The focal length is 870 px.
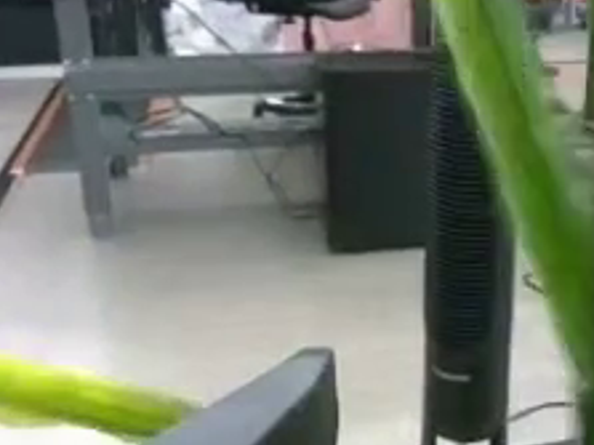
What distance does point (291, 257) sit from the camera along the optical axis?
8.592 ft

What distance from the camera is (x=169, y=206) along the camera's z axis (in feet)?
10.003

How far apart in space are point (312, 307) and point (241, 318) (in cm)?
18.6

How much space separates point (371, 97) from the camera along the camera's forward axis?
249.1 centimetres

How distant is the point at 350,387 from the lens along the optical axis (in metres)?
1.968

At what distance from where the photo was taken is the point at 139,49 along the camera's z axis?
2770 millimetres

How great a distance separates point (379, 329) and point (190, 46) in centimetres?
128.9

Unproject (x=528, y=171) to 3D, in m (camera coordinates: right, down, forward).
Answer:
(0.025, -0.006, 0.091)

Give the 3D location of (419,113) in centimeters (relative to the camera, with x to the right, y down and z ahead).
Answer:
(36.2, -32.0, 252.0)

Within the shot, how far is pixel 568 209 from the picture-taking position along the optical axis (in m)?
0.088

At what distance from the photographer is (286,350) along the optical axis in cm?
213.7

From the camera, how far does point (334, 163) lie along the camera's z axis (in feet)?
8.384

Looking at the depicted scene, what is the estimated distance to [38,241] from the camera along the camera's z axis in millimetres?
2820

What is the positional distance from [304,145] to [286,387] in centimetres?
306.1

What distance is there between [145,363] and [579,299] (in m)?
2.100

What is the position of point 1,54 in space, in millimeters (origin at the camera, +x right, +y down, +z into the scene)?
(-1344, -787, 4442)

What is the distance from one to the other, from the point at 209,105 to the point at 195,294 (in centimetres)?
84.5
